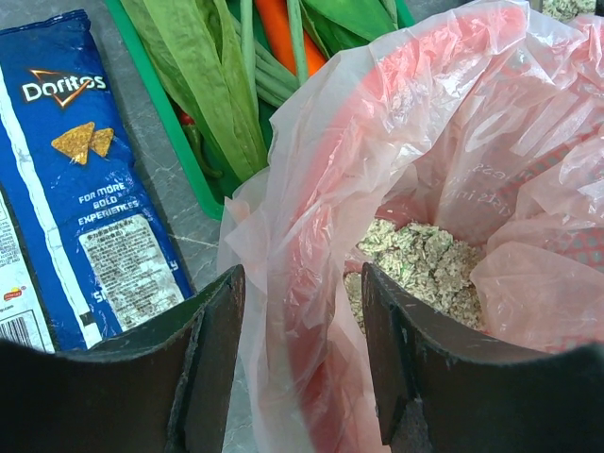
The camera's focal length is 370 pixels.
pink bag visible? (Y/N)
Y
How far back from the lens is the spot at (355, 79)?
Roughly 0.142 meters
